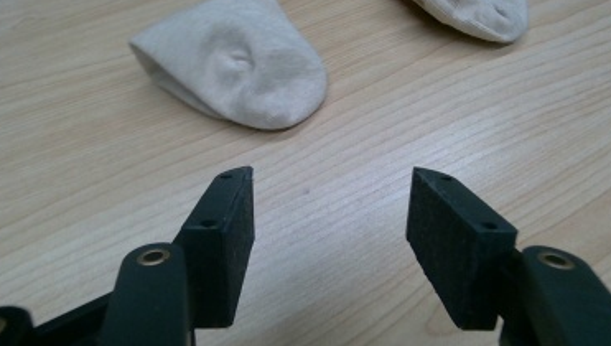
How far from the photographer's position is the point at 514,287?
68 millimetres

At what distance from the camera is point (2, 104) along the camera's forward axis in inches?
7.82

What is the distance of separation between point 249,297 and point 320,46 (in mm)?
153

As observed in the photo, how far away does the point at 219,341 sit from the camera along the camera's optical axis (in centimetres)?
13.2

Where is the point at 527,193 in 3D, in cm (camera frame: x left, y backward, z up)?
(-10.1, -16.3, -0.9)

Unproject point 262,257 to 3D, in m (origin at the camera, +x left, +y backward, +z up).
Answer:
(0.018, -0.149, -0.035)

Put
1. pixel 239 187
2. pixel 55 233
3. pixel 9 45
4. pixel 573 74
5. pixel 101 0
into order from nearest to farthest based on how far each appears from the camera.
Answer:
pixel 239 187, pixel 55 233, pixel 573 74, pixel 9 45, pixel 101 0

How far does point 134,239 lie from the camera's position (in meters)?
0.154

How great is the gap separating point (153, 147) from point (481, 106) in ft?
0.568

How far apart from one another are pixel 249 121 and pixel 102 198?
0.257 feet

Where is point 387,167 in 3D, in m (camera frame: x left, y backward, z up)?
(-0.039, -0.172, 0.003)

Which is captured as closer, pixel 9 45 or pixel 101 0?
pixel 9 45

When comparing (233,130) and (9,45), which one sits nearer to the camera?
(233,130)

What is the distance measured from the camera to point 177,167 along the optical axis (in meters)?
0.174

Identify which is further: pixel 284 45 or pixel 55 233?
pixel 284 45

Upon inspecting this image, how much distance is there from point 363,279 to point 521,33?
182 millimetres

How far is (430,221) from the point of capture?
9.2cm

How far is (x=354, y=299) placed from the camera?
139mm

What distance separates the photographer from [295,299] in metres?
0.140

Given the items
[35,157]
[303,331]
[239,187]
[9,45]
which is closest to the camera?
[239,187]

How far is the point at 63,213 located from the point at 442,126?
0.188m

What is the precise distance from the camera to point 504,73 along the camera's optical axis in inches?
8.06

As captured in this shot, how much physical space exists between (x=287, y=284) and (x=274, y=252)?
14mm
